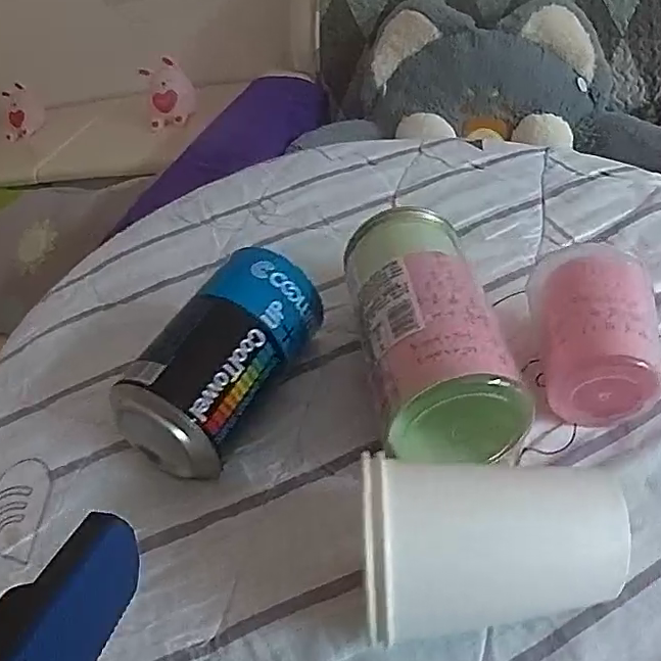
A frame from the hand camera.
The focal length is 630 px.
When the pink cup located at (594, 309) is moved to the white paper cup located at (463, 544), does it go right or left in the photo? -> left
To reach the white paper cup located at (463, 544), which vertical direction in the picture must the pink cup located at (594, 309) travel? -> down
